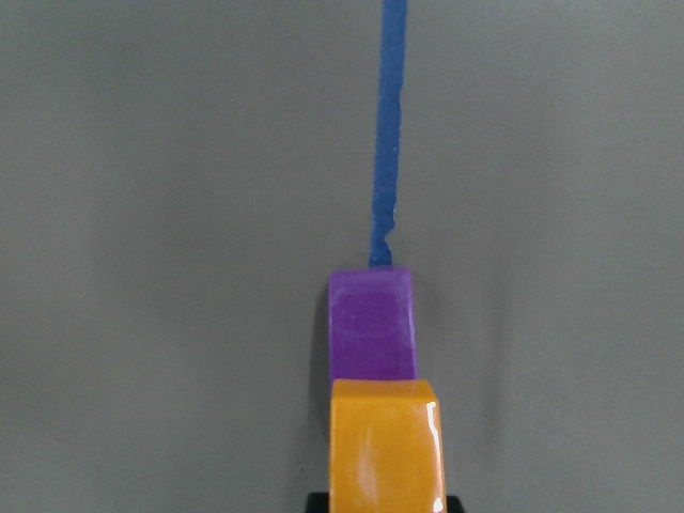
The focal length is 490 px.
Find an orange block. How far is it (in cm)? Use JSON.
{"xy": [386, 428], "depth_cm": 14.0}
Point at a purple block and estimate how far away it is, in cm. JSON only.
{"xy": [369, 301], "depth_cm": 19.0}
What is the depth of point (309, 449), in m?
0.213
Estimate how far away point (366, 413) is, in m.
0.141
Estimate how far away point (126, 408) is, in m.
0.221
